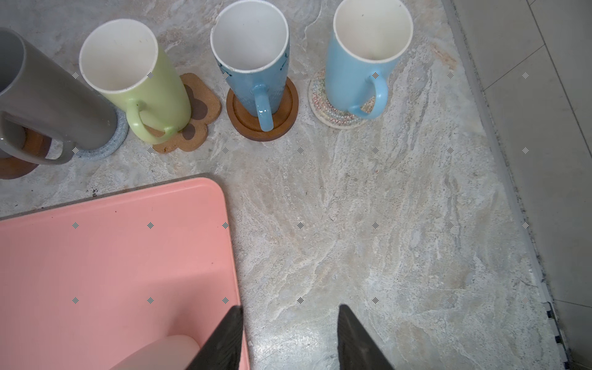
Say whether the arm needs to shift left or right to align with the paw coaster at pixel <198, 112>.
Left.
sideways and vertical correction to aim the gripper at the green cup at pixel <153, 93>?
Left by 141 mm, up by 82 mm.
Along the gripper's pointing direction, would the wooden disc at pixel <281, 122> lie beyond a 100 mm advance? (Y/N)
Y.
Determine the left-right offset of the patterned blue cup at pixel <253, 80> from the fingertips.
Left by 30 mm.
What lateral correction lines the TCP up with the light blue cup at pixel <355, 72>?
Right by 80 mm.
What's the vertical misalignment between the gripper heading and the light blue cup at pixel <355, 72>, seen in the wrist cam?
Up by 101 mm.
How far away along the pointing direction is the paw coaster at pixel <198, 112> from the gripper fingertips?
Approx. 280 mm.
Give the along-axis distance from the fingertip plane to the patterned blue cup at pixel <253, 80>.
Approx. 185 mm.
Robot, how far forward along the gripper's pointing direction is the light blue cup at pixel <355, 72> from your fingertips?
Approx. 198 mm.
